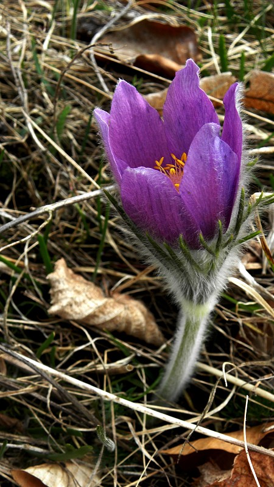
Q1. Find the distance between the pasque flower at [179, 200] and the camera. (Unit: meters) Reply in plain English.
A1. Seen from the camera, the pasque flower at [179, 200] lies at a depth of 0.212 m.

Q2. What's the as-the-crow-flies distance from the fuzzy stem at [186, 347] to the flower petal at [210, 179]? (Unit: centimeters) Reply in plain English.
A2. The distance separating the fuzzy stem at [186, 347] and the flower petal at [210, 179] is roughly 6.8 cm.

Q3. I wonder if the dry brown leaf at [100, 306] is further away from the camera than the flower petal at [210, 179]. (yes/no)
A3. yes

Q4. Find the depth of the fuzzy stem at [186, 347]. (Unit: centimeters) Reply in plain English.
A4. Seen from the camera, the fuzzy stem at [186, 347] lies at a depth of 25.7 cm.

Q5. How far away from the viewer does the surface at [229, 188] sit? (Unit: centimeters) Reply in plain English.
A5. The distance from the camera to the surface at [229, 188] is 21.5 cm.

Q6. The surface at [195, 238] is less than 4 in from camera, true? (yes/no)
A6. no

